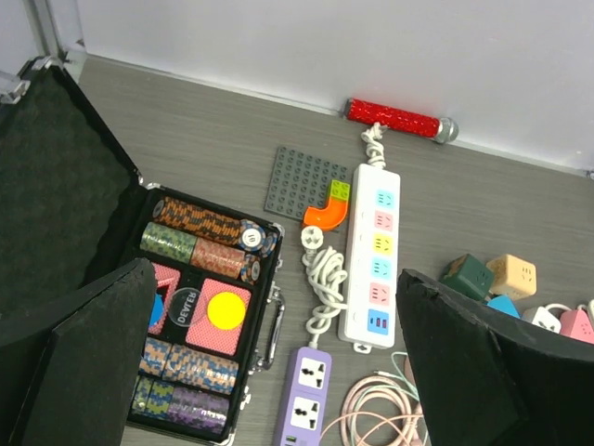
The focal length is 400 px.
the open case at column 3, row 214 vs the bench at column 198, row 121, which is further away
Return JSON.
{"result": "bench"}

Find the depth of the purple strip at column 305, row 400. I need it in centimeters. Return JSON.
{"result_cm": 50.9}

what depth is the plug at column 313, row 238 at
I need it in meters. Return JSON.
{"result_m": 0.592}

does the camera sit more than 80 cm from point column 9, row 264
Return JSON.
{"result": false}

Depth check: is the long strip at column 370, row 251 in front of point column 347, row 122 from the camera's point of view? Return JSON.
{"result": true}

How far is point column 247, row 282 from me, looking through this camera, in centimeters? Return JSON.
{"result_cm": 54.9}

